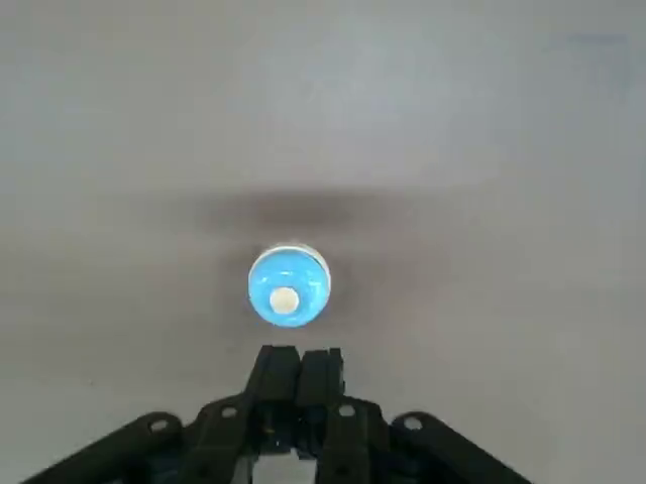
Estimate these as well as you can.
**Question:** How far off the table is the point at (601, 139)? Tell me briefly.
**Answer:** Measured up from the table, the point at (601, 139) is at 0.0 centimetres.

